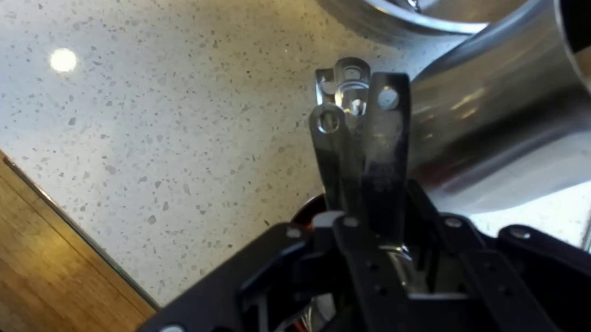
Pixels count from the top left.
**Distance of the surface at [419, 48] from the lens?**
27.0 centimetres

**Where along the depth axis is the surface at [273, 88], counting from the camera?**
25.3 centimetres

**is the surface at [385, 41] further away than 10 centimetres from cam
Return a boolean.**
True

